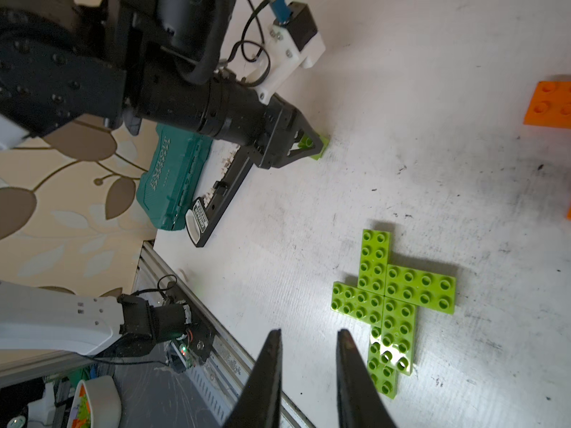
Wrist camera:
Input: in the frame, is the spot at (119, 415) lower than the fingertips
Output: Yes.
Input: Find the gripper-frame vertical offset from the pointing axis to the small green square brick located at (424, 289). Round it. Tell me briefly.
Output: Move the gripper 8 cm down.
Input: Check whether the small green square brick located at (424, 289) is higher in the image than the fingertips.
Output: Yes.
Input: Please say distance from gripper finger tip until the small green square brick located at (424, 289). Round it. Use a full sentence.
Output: Measured at the fingertips, my distance to the small green square brick located at (424, 289) is 18 cm.
